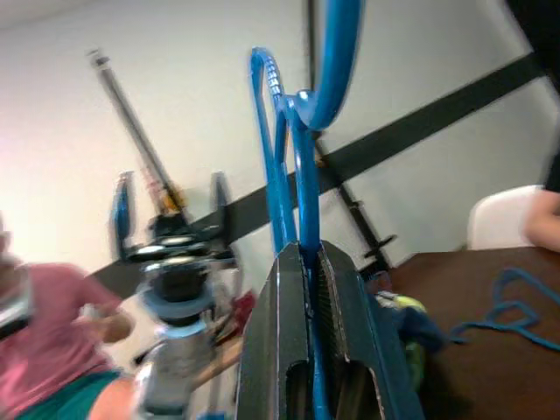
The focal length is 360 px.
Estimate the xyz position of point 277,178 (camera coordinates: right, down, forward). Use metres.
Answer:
(-0.002, -0.010, 0.162)

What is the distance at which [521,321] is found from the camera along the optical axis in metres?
0.584

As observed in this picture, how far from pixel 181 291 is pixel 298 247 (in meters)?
0.279

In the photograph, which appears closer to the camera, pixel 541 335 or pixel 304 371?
pixel 304 371

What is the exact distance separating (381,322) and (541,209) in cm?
90.6

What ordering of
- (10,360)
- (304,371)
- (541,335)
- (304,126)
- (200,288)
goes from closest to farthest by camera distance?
(304,371) < (304,126) < (200,288) < (541,335) < (10,360)

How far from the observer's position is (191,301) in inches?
13.99

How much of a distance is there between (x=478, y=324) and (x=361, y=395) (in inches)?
27.59

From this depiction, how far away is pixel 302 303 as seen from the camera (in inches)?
3.01

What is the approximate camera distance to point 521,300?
2.105 ft

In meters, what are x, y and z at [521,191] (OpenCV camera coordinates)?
(0.590, -0.021, 0.874)

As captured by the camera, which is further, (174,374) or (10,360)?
(10,360)

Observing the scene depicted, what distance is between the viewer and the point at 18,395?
960 mm

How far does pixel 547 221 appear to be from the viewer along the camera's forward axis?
76.5cm

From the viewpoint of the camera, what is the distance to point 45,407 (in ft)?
3.101

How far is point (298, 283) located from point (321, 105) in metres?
0.040

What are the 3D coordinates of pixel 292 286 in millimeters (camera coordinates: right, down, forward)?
(2, 20, 81)

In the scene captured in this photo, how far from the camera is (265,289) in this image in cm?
8.2

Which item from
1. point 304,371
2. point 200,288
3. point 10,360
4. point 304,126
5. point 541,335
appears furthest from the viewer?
point 10,360

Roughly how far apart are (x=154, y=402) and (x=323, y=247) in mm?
359

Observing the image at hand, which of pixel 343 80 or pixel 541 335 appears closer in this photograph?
pixel 343 80

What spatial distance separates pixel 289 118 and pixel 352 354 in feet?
0.204

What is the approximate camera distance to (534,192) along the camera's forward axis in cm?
82.7
